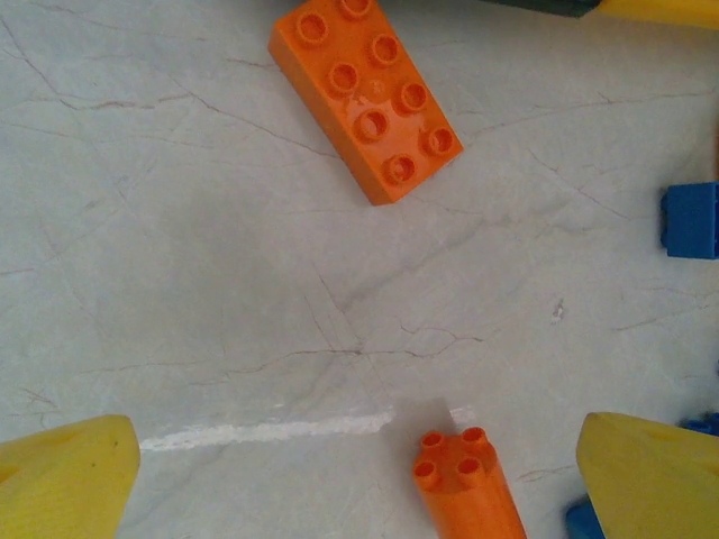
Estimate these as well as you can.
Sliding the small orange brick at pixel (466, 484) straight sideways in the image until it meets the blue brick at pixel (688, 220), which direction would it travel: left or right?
Right
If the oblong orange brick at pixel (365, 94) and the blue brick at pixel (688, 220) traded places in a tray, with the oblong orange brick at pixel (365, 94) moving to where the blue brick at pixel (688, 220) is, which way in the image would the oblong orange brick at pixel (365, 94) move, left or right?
Right
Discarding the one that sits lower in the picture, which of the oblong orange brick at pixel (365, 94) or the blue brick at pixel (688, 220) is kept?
The oblong orange brick
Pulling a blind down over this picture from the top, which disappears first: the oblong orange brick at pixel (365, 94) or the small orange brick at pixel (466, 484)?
The oblong orange brick
